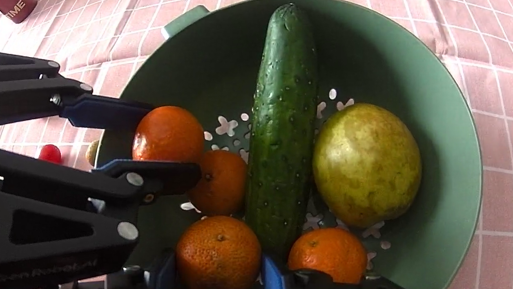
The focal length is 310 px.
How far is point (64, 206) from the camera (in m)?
0.096
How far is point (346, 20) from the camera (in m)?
0.147
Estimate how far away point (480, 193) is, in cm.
9.3
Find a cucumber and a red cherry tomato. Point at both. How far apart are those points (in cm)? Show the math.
Cucumber: at (279, 181), depth ≈ 16.3 cm
Red cherry tomato: at (50, 152), depth ≈ 27.1 cm
Difference across the image ≈ 20.3 cm
Depth difference = 27.1 − 16.3 = 10.8 cm
Total distance = √(difference across the image² + depth difference²) = √(20.3² + 10.8²) = 23.0 cm
